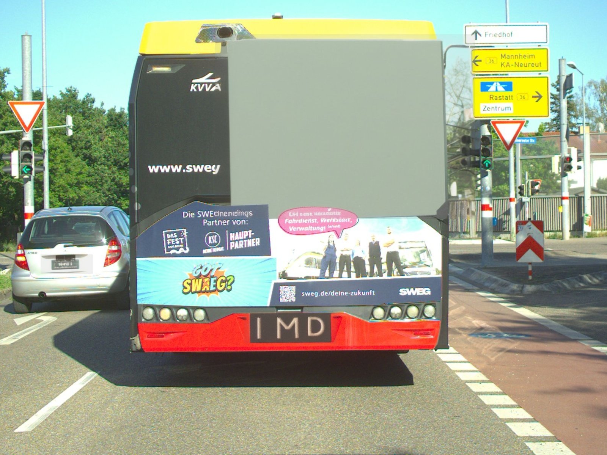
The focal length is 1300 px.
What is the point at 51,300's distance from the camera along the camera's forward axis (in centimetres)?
1919

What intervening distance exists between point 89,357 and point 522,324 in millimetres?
6212

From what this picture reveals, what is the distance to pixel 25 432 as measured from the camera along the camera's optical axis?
8.92 meters

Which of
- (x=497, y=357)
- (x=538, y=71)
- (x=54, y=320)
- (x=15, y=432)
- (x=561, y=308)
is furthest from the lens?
(x=538, y=71)

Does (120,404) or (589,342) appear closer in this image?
(120,404)

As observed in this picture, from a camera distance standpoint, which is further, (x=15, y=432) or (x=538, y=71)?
(x=538, y=71)

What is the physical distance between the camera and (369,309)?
1007cm

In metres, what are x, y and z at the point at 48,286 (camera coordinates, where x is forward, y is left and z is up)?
(18.77, 3.67, -0.85)

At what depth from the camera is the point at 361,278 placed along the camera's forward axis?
1004 centimetres

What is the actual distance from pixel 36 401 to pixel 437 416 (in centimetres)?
329

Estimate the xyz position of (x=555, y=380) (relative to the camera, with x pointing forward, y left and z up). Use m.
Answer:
(11.58, -2.25, -1.36)

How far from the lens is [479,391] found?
35.7 ft

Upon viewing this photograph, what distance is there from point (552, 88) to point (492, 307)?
12.0m

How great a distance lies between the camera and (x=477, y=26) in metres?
30.5

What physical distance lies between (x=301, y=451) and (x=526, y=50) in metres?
23.6

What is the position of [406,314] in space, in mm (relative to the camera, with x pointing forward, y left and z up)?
(10158, -807, -677)

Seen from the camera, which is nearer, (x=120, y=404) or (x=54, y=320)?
(x=120, y=404)

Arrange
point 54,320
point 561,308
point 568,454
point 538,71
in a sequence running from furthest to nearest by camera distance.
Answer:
point 538,71, point 561,308, point 54,320, point 568,454

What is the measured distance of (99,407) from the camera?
10066 mm

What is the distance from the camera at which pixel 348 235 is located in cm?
1010

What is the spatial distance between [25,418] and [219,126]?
8.58ft

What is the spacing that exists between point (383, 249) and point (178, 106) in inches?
76.0

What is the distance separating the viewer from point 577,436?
8.76 metres
